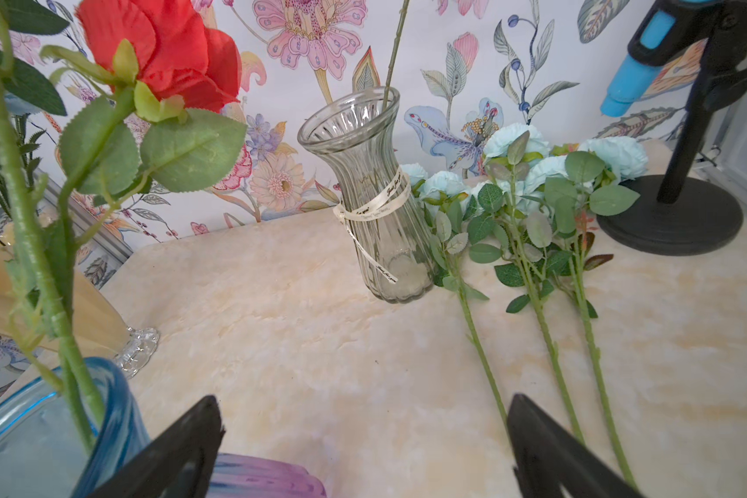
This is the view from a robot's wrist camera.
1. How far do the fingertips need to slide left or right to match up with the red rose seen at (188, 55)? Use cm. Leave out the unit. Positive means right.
-9.5
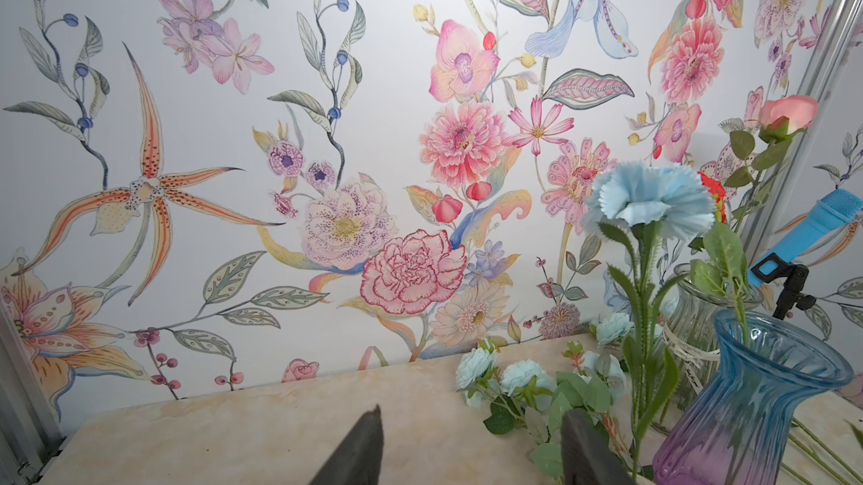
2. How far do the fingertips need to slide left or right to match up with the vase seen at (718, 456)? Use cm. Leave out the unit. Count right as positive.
24.6
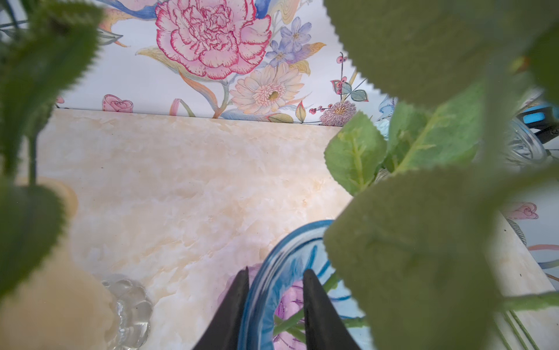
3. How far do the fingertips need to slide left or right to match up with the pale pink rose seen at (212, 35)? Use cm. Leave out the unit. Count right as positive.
-9.2
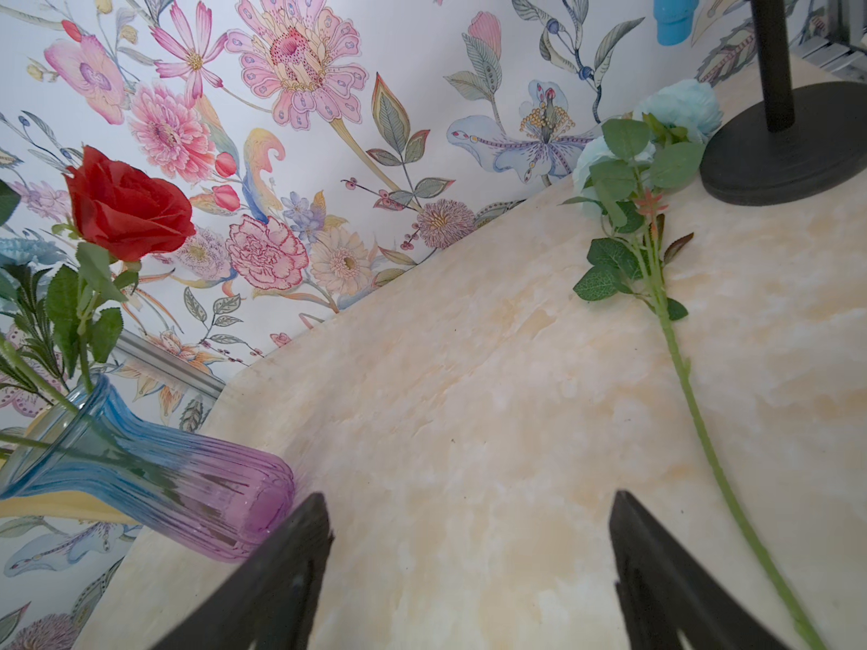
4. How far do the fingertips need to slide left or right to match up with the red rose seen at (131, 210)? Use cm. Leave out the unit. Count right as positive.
-27.3
